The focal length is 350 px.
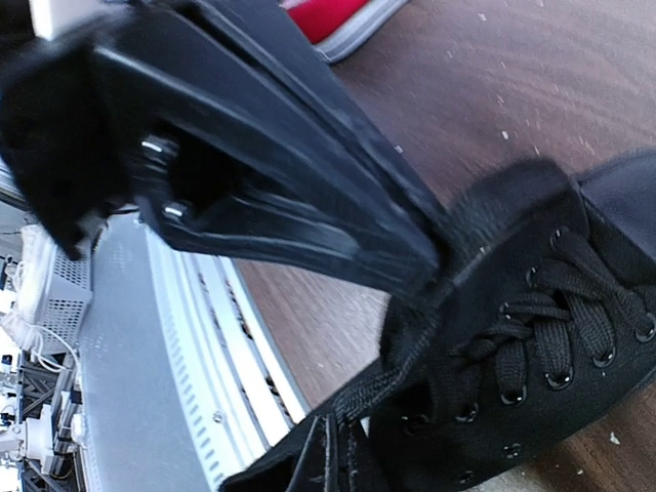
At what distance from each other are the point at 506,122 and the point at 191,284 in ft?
1.03

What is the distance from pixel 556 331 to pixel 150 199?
122 mm

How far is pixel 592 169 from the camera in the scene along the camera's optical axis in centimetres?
13.8

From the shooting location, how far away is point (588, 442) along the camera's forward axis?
4.05 inches

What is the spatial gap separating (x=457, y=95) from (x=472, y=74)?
0.067 feet

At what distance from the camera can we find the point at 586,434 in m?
0.10

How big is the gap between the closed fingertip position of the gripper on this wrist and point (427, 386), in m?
0.03

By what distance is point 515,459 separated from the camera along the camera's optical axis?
0.301ft

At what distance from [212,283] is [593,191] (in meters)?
0.30

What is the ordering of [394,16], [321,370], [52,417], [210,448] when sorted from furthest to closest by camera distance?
[52,417] > [394,16] > [210,448] > [321,370]

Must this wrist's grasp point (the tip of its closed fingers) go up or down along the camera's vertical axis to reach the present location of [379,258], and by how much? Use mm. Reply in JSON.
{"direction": "up", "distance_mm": 52}

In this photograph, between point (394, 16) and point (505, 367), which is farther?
point (394, 16)

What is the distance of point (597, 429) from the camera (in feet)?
0.34

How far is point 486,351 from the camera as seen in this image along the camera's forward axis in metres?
0.10

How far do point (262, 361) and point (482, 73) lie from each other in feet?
0.83

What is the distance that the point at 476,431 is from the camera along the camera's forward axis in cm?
9.5

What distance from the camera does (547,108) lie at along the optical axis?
162mm

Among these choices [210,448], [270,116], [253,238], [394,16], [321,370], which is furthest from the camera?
[394,16]

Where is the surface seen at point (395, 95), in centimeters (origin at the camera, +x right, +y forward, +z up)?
(4.6, 24.2, 11.1)

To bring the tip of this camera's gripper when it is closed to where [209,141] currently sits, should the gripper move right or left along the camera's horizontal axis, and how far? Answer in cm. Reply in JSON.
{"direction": "left", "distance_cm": 2.3}

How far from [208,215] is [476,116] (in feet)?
0.57

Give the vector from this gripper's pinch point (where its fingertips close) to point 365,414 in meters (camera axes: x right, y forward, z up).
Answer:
(0.007, -0.004, 0.007)

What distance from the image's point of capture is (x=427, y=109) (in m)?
0.22

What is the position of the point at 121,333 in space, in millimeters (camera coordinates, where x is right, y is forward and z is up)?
(-309, 431, -131)

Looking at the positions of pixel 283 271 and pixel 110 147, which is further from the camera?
pixel 283 271

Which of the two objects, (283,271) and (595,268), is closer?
(595,268)

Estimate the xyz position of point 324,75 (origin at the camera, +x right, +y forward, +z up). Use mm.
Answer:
(-2, 64, 33)
